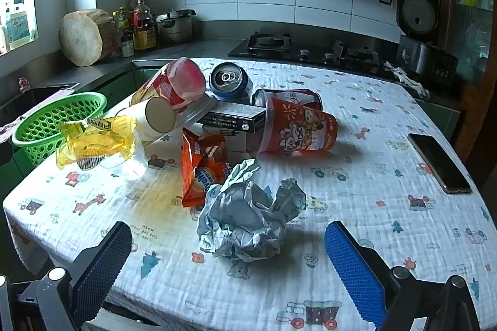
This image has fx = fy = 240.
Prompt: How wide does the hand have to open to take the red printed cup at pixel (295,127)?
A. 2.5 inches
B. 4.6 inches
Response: A

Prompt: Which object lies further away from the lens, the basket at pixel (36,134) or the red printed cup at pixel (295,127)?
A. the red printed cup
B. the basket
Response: B

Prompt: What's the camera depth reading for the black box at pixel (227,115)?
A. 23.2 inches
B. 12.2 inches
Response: B

